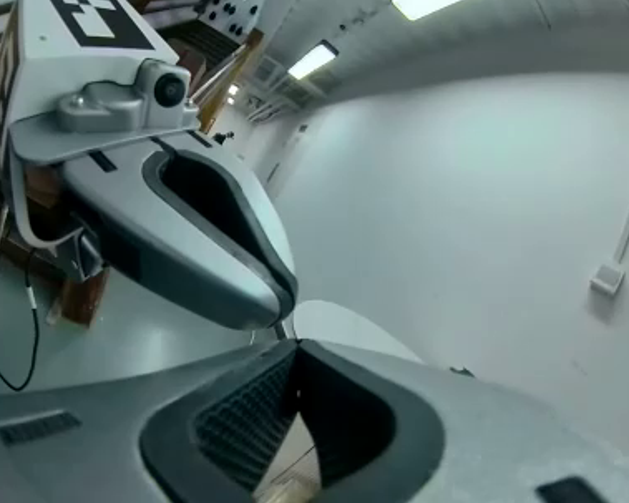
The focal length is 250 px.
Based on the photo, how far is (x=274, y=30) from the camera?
2.209m

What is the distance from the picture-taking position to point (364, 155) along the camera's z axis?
194.7 cm

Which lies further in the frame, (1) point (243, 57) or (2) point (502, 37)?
(1) point (243, 57)

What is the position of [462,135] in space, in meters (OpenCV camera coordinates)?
(0.828, -0.618, 1.193)

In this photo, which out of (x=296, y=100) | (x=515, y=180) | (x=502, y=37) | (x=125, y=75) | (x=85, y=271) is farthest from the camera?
(x=296, y=100)

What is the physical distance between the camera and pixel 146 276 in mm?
83

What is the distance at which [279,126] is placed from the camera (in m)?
4.522

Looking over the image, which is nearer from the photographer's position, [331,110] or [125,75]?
[125,75]

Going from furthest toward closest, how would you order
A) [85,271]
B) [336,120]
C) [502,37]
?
1. [336,120]
2. [502,37]
3. [85,271]

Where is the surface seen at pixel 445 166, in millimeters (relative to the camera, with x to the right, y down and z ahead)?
(717, -442, 1234)

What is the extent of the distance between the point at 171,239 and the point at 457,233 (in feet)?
3.966

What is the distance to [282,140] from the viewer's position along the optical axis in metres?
4.292

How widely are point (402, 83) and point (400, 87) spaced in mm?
34

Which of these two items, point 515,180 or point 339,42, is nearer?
point 515,180

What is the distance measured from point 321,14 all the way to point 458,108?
174.2 centimetres

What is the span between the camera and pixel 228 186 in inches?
4.67

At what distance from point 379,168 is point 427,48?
1199mm

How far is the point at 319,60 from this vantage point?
2.149m

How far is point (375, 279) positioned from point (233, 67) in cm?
262.7

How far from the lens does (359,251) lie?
62.05 inches

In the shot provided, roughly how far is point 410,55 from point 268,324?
2.659 metres

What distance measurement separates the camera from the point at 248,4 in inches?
134.16

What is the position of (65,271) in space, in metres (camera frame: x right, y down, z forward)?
(-0.159, 0.018, 0.120)
